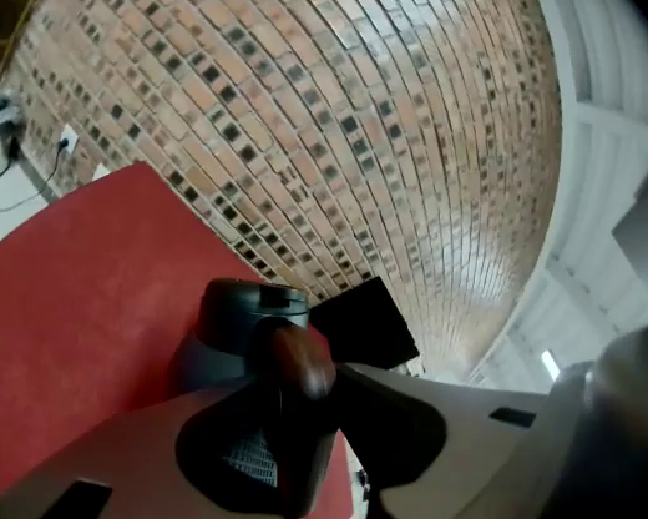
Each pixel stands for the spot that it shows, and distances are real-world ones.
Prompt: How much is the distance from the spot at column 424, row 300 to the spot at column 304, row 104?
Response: about 1.197 metres

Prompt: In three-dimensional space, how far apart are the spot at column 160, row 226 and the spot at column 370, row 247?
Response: about 0.723 metres

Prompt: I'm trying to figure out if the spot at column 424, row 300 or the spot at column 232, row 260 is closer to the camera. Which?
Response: the spot at column 232, row 260

